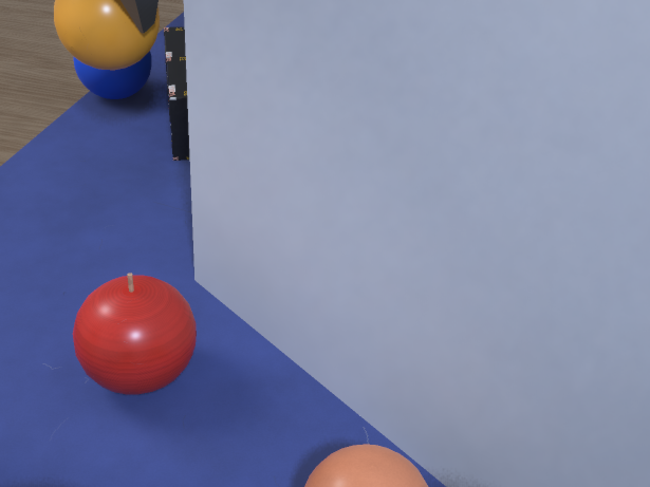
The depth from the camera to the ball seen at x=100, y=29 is 0.496 meters.
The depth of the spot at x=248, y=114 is 0.405 meters.
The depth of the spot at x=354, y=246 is 0.379 meters.
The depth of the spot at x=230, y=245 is 0.464 meters.
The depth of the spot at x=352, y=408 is 0.430 meters.
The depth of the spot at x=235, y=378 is 0.444 meters.
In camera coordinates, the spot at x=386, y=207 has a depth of 0.353 meters.
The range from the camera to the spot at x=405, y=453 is 0.408 meters.
